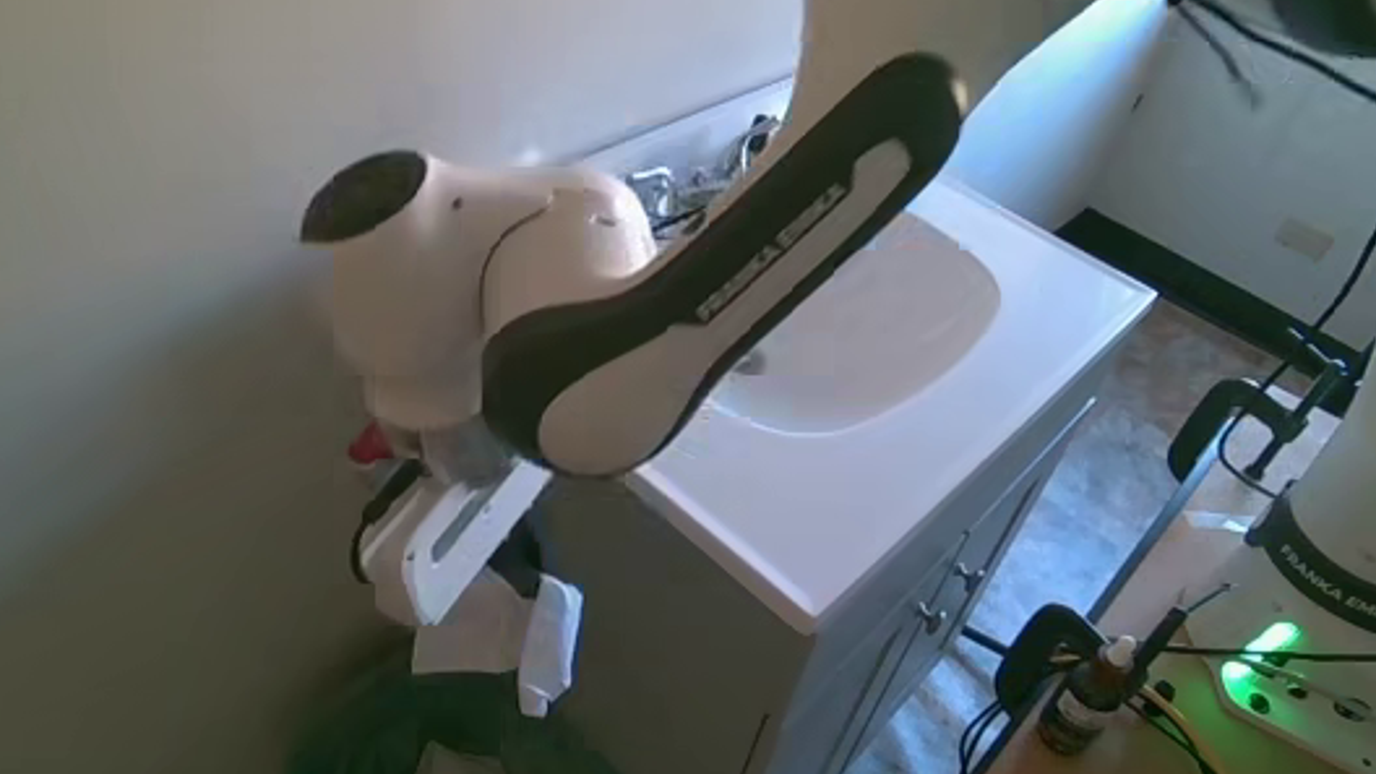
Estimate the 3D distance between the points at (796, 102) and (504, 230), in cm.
16.6
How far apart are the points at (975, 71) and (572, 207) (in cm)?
20.6
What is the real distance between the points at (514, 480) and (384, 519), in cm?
9.9
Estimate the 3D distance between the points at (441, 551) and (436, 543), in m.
0.006
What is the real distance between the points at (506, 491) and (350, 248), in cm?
21.6
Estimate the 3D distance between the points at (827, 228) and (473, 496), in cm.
29.5
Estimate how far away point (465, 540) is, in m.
0.64
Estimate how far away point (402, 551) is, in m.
0.59
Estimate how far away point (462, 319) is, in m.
0.54
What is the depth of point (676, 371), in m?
0.47
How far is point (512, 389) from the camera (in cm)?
47.2
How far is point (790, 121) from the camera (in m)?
0.45
